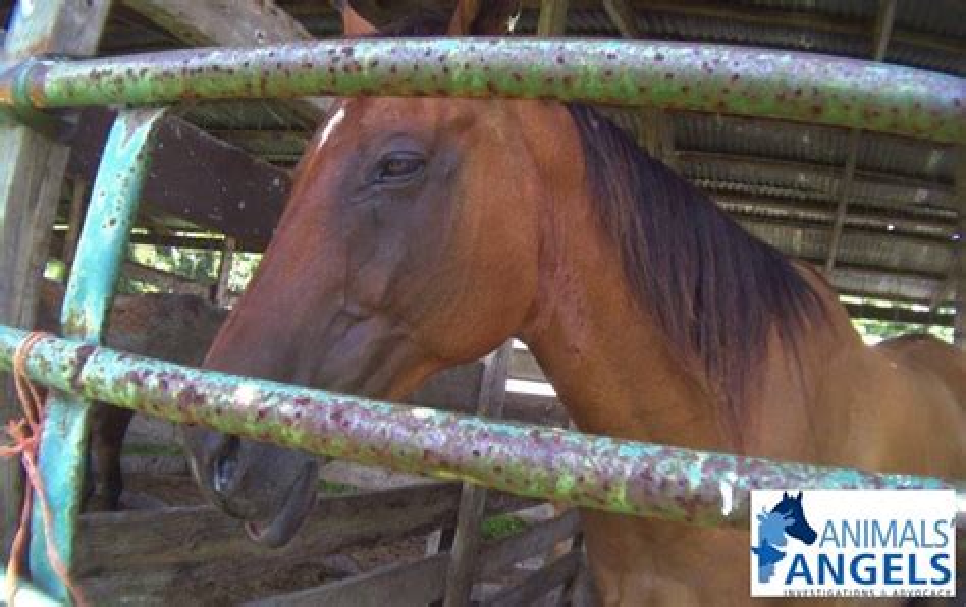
Looking at this photo, what's the depth of the vertical fence post seen at x=88, y=328?
[A] 117.1 centimetres
[B] 43.9 centimetres
[C] 26.8 centimetres
[D] 71.7 centimetres
[A] 117.1 centimetres
